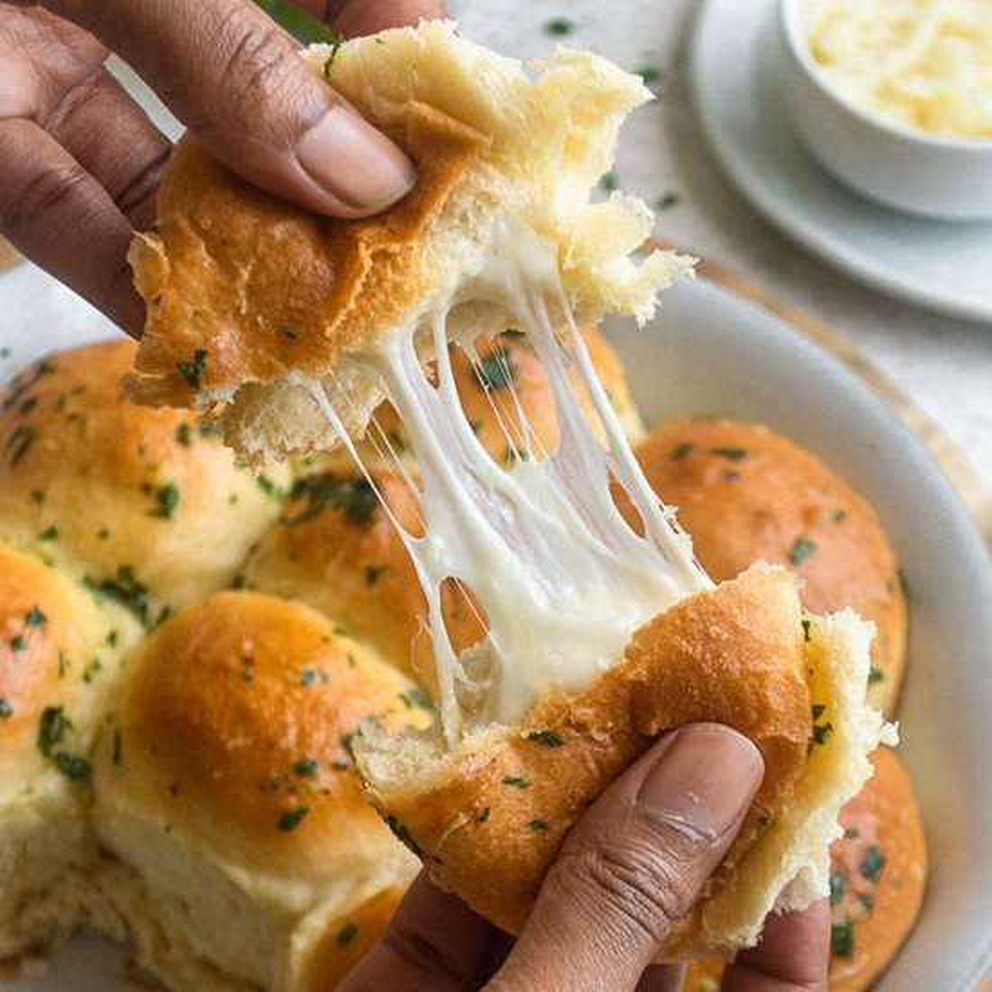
Q: From the bread roll at pixel (399, 260), how far is the pull-apart bread at pixel (518, 514)?
(a) 8.2 cm
(b) 4.6 cm
A: b
Q: Estimate how far the point at (257, 374) lies from the point at (235, 148) in the physical scene.
(a) 1.8 cm
(b) 0.9 cm
(c) 0.4 cm
(d) 3.5 cm
A: d
Q: Are the camera and the pull-apart bread at pixel (518, 514) less than 60 cm apart?
(a) No
(b) Yes
A: b
Q: Tell me the distance between the camera and the bread roll at pixel (399, 260).
(a) 30.9 cm
(b) 19.9 cm
A: a
Q: Please give distance of the point at (284, 776) from the point at (298, 551).
(a) 6.2 cm
(b) 3.4 cm
A: a
Q: Of the point at (235, 148) and the point at (298, 551), which one is farther from the camera?
(a) the point at (298, 551)
(b) the point at (235, 148)
A: a
Q: Compared with the point at (284, 776), is the point at (257, 374) closer to the camera?
(a) Yes
(b) No
A: a
